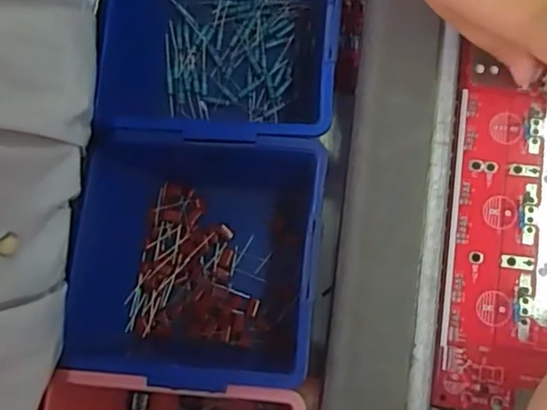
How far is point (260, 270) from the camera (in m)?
0.288
